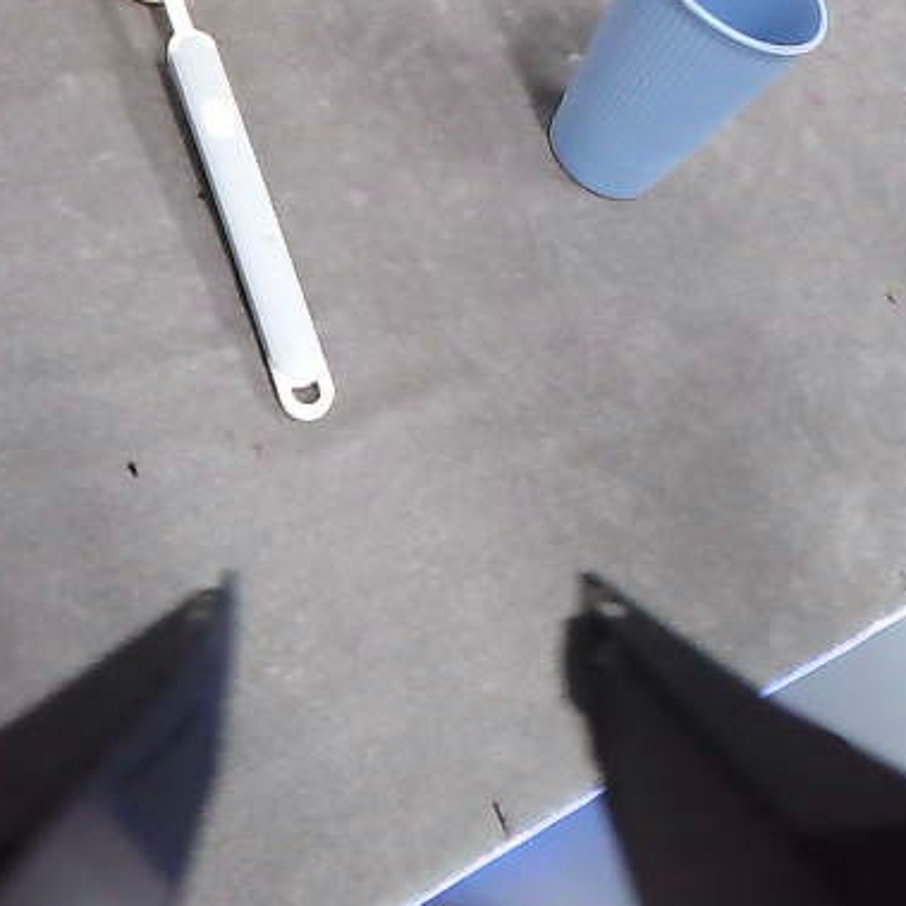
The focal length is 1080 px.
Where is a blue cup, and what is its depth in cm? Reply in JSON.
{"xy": [718, 32], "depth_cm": 41.1}
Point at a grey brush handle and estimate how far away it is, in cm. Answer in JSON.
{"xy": [295, 354], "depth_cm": 37.7}
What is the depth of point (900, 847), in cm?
6.4
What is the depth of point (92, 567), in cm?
32.4
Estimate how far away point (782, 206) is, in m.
0.547
